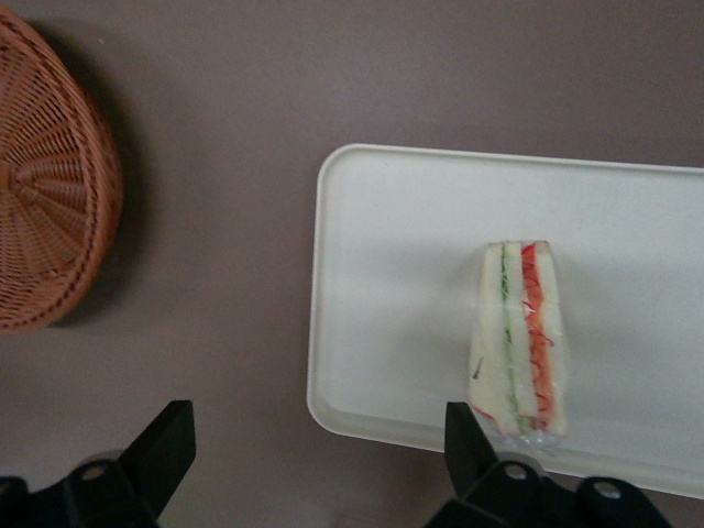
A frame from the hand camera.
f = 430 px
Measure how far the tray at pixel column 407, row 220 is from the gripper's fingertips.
221 mm
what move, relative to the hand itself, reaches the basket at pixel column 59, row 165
Left by 257 mm, then up by 109 mm, then forward by 248 mm
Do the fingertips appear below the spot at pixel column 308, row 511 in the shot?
No
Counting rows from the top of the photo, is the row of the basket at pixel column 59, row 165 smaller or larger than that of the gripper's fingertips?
Smaller
